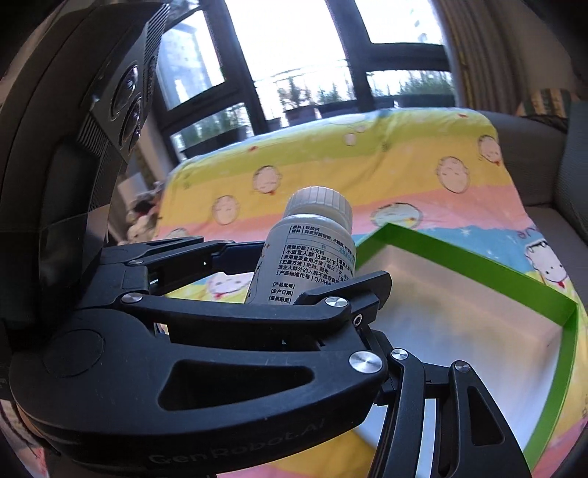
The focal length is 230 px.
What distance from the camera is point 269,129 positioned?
3.659 ft

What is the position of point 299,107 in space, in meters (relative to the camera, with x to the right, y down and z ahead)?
(0.043, -0.823, 1.109)

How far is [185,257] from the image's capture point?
0.329ft

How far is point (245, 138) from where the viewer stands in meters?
1.197

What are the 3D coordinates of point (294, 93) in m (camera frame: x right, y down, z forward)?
(0.018, -0.895, 1.053)

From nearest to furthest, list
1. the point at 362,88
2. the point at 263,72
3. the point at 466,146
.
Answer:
the point at 466,146, the point at 362,88, the point at 263,72

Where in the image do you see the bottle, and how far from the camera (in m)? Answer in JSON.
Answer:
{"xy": [312, 250], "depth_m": 0.100}

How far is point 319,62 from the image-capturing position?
35.53 inches

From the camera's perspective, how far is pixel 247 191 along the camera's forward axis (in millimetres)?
571

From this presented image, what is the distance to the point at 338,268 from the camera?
99 millimetres

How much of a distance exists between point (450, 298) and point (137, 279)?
29.7cm

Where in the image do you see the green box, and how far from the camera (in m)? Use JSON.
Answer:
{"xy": [478, 268], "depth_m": 0.181}

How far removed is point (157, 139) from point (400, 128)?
4.676 feet

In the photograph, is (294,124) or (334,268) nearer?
(334,268)

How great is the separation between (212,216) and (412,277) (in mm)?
525

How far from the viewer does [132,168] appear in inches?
43.83

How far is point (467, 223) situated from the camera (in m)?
0.323

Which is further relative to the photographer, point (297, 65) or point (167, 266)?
point (297, 65)

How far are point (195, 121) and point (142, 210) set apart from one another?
72.4 cm
